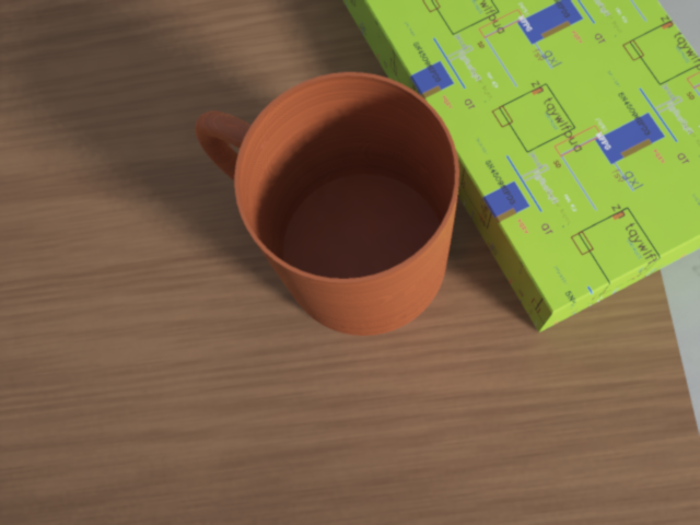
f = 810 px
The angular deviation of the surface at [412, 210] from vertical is 90°.
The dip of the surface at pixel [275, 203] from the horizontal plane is 89°.
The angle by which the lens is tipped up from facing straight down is 16°.
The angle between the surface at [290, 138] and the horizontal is 90°.
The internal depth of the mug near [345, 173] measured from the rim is 0.091 m.
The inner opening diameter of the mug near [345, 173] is 0.075 m.
